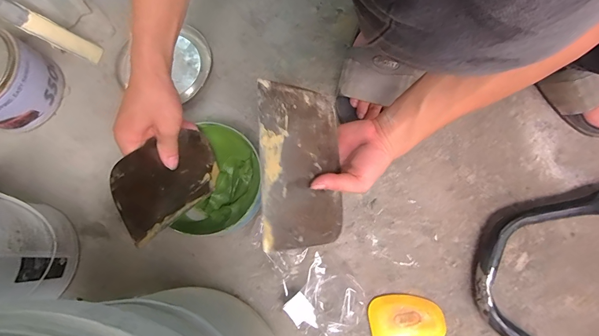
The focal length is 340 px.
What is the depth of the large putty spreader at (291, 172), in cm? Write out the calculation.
Edges: (297, 87), (303, 248)
Actual size ≈ 18.9 cm
Size in pixels = √((303 - 297)² + (248 - 87)²) = 161 px
Depth = focal length · actual size / size in pixels = 340 · 18.9 / 161 = 39.9 cm
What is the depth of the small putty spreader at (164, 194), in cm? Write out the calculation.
Edges: (118, 211), (211, 146)
Actual size ≈ 14.5 cm
Size in pixels = √((211 - 118)² + (211 - 146)²) = 113 px
Depth = focal length · actual size / size in pixels = 340 · 14.5 / 113 = 43.6 cm
